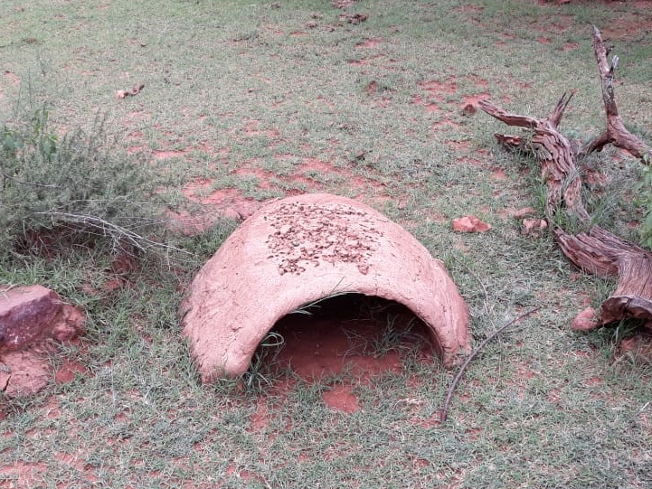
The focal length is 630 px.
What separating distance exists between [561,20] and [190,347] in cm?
665

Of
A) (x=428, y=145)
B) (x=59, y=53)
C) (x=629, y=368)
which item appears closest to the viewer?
(x=629, y=368)

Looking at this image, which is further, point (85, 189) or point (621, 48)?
point (621, 48)

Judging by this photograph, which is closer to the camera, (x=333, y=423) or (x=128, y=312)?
(x=333, y=423)

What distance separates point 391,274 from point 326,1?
683cm

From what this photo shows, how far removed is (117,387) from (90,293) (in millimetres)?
525

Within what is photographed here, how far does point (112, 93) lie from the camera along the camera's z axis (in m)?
5.63

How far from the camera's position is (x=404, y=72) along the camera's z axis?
615 centimetres

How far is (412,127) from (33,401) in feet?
11.5

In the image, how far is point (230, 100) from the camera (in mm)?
5518

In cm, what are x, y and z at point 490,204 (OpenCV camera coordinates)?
(104, -25, 401)

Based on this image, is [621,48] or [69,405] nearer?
[69,405]

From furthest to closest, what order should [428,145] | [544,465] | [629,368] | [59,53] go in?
[59,53] → [428,145] → [629,368] → [544,465]

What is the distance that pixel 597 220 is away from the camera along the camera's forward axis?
3592 millimetres

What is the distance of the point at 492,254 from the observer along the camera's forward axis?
3499mm

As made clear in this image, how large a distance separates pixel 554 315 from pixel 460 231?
0.83m

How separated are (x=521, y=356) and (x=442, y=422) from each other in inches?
22.7

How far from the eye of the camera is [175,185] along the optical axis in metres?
3.57

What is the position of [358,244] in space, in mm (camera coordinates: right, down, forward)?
(141, 0, 2754)

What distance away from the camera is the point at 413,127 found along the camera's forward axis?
5.06 metres

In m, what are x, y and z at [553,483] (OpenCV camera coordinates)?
(0.79, 0.83, 2.21)

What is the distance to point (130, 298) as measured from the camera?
3012mm

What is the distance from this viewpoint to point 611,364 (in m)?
2.74
